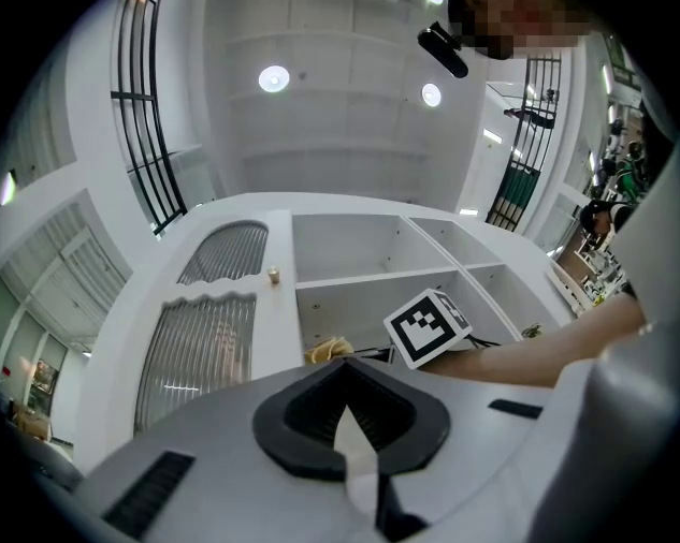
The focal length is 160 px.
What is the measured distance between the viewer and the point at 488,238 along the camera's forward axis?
40.08 inches

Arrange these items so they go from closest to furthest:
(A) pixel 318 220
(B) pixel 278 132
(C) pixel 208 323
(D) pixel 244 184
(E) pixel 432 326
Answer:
1. (E) pixel 432 326
2. (C) pixel 208 323
3. (A) pixel 318 220
4. (B) pixel 278 132
5. (D) pixel 244 184

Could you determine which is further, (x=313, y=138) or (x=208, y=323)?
(x=313, y=138)

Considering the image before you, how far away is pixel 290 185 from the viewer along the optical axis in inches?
130.96

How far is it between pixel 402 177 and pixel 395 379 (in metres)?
4.535

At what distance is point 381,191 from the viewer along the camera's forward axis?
12.295ft

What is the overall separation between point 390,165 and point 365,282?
4.136 meters

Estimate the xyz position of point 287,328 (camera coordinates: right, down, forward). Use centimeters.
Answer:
(-6.8, 7.4, 19.6)

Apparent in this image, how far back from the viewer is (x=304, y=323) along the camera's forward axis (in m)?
0.339

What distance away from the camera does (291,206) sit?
126.5 centimetres

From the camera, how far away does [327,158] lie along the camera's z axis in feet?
10.118

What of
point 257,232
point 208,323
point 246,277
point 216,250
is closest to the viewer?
point 208,323

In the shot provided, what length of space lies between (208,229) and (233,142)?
3638 millimetres

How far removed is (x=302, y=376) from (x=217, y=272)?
0.287m

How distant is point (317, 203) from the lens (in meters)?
1.304

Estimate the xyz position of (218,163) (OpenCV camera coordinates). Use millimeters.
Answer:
(-2228, -1995, 2258)

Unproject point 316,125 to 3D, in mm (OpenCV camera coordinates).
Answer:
(-477, -2935, 2586)

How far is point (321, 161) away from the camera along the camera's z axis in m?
3.117

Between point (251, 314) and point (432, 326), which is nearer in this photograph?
point (432, 326)

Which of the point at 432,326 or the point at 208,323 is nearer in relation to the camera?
the point at 432,326

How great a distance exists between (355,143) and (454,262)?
3741mm

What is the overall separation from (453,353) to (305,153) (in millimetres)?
3898

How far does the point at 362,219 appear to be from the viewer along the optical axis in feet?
1.796
